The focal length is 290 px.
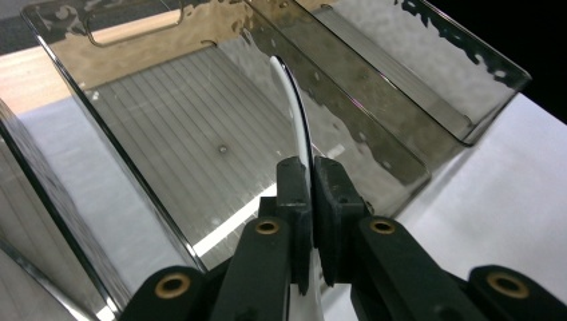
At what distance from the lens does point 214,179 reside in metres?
0.24

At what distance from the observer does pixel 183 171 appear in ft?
0.77

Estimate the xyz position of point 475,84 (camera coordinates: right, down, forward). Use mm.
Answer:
(216, -85, 324)

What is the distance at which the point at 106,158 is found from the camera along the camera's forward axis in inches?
9.05

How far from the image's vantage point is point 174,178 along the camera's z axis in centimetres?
23.1

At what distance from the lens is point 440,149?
232mm

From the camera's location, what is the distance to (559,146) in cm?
36.4

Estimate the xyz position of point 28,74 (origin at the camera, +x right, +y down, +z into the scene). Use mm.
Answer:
(-224, -76, 253)

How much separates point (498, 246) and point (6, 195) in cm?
40.0

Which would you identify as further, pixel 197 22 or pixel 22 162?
pixel 197 22

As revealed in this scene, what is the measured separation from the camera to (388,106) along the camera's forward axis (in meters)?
0.25

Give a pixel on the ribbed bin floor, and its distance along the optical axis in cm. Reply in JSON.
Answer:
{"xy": [174, 141], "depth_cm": 24.8}

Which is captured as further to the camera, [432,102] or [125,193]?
[432,102]

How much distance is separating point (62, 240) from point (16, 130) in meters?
0.08

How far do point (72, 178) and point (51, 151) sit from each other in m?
0.03

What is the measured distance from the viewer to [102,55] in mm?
251

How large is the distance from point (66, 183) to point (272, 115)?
17.7 centimetres

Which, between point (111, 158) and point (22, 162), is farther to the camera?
point (111, 158)
